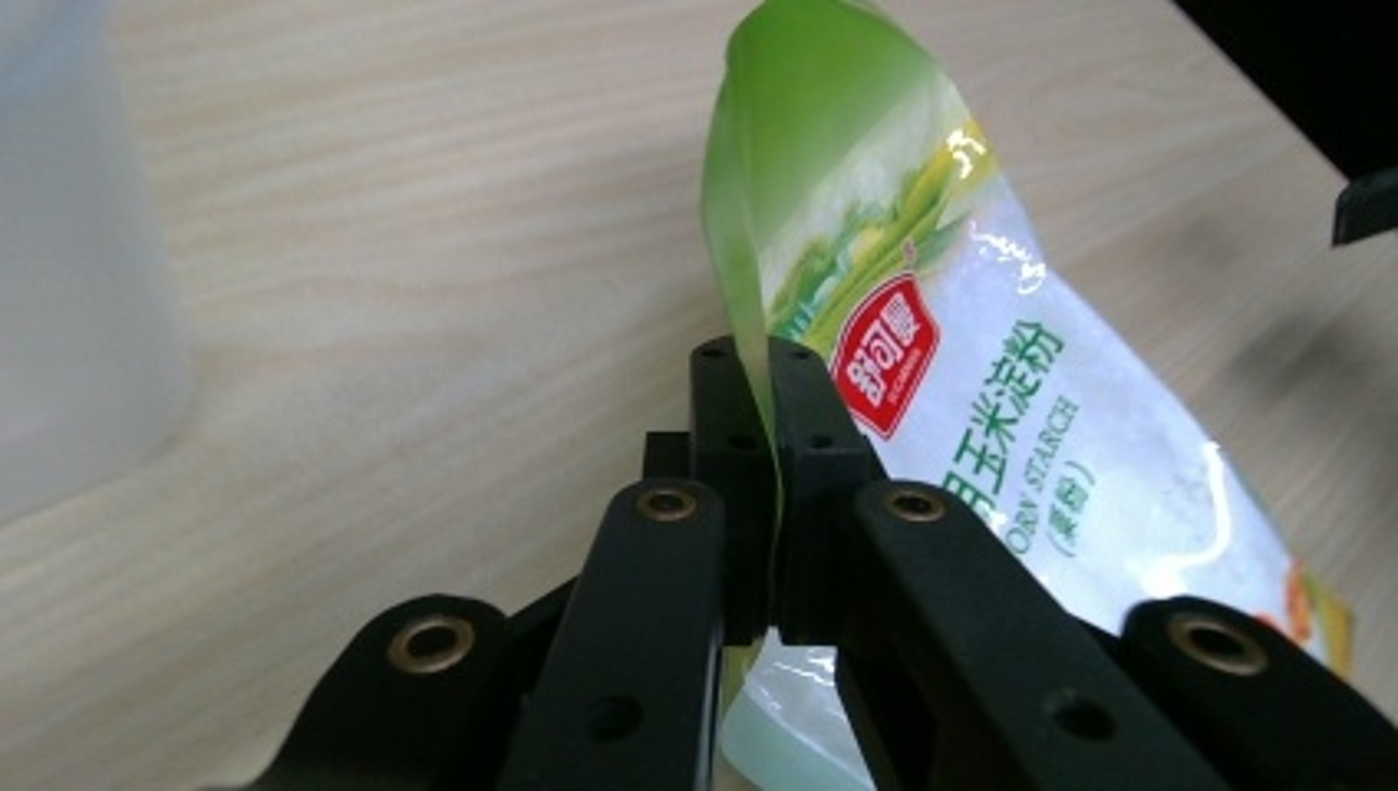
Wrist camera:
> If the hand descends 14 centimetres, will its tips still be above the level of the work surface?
No.
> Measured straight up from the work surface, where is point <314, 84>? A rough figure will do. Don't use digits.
Zero centimetres.
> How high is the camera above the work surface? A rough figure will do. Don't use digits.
Fifteen centimetres.
